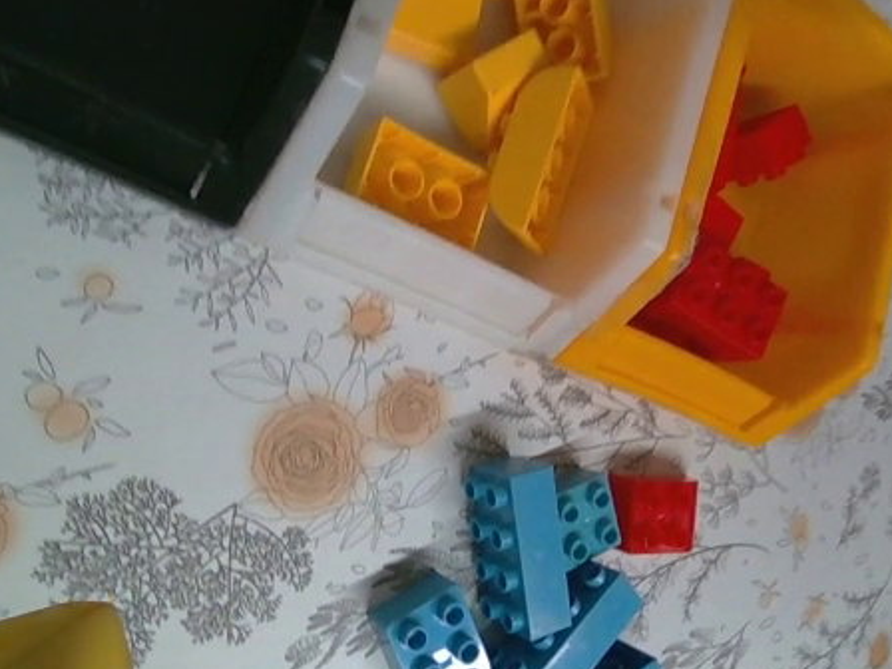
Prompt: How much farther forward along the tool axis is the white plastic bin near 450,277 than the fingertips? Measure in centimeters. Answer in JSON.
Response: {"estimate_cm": 17.5}

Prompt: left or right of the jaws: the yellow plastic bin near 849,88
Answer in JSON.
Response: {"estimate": "right"}

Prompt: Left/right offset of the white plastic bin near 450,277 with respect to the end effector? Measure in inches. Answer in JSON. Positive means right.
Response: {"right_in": -0.7}

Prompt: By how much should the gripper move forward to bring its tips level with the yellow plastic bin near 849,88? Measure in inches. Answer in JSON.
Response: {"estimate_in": 11.6}

